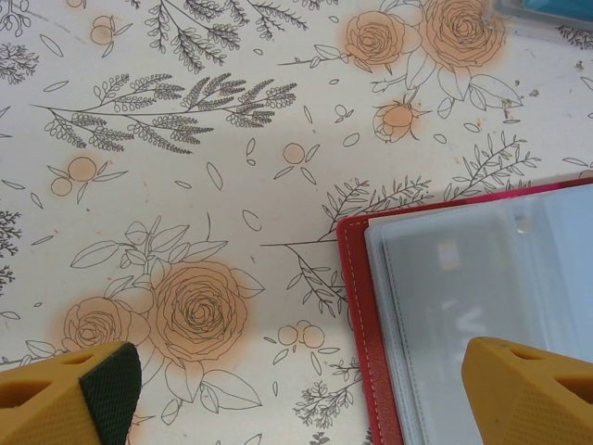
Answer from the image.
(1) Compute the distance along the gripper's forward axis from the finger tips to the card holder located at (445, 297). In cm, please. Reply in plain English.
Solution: 4.8 centimetres.
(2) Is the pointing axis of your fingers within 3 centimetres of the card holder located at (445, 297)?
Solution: no
